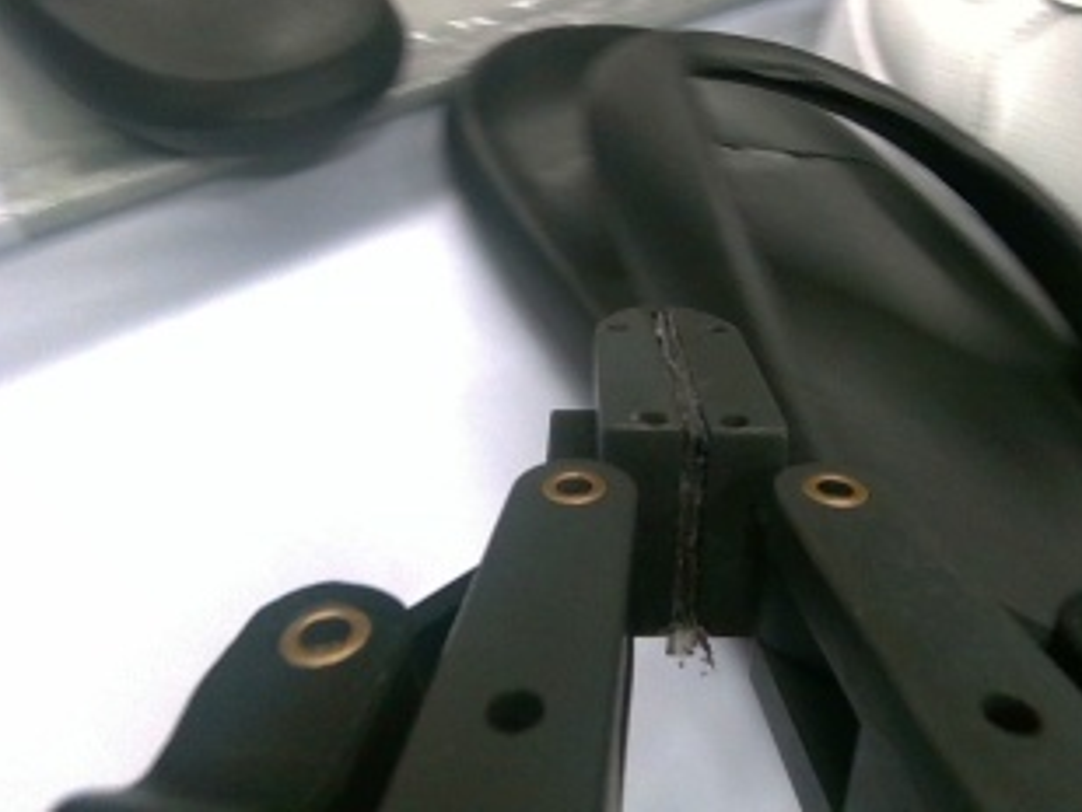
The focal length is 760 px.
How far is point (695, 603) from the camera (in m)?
0.09
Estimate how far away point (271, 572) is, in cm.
15.0
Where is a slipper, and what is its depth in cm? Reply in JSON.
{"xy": [225, 61], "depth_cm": 18.3}
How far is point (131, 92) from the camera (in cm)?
17.7
